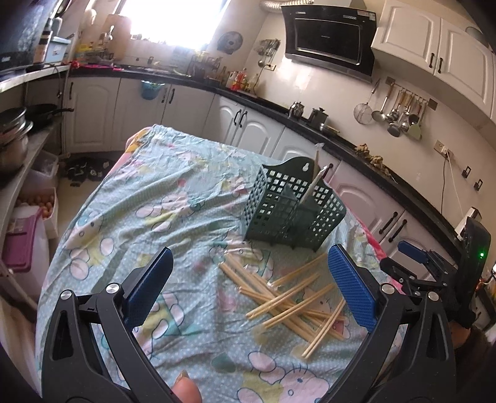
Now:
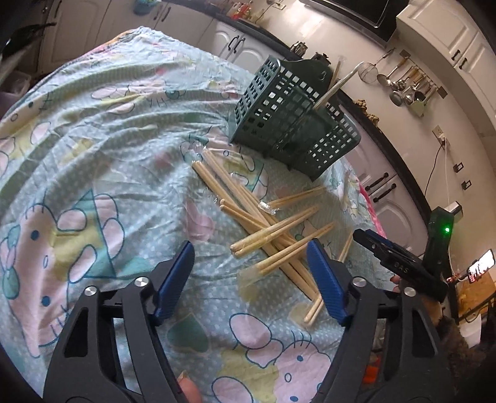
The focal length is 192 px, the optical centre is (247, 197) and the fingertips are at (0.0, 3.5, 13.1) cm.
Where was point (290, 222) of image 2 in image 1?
[291, 291]
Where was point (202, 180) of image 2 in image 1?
[226, 275]
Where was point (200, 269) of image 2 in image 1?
[229, 328]
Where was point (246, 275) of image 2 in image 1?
[256, 329]
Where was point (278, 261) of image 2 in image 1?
[280, 319]
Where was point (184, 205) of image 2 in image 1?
[217, 293]
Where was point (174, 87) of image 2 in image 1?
[195, 197]
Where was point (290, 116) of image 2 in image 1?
[287, 208]
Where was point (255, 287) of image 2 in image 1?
[265, 336]
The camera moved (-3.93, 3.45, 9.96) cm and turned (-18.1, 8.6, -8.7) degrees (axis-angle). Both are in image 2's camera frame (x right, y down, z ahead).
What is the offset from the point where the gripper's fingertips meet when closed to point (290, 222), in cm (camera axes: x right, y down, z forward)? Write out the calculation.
In image 1: (291, 291)
Lens distortion: too large to triangulate
Depth ≈ 19.9 cm
Right of the camera = (x - centre x) * depth / focal length = (290 - 247) * 19.9 / 192 = 4.5 cm
Down from the camera = (y - centre y) * depth / focal length = (222 - 197) * 19.9 / 192 = 2.6 cm
Offset = (right, down, depth) - fingertips = (4.5, 2.6, 19.9) - (0.0, 3.5, 13.1) = (4.5, -0.9, 6.8) cm
If I closed now, would that point be between the fingertips? no
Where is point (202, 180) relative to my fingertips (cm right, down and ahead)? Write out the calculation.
In image 1: (226, 275)
Lens distortion: too large to triangulate
Depth ≈ 17.6 cm
Right of the camera = (x - centre x) * depth / focal length = (202 - 247) * 17.6 / 192 = -4.1 cm
Down from the camera = (y - centre y) * depth / focal length = (180 - 197) * 17.6 / 192 = -1.6 cm
Offset = (right, down, depth) - fingertips = (-4.1, -1.6, 17.6) - (0.0, 3.5, 13.1) = (-4.1, -5.1, 4.5) cm
If I closed now, would that point be between the fingertips? no
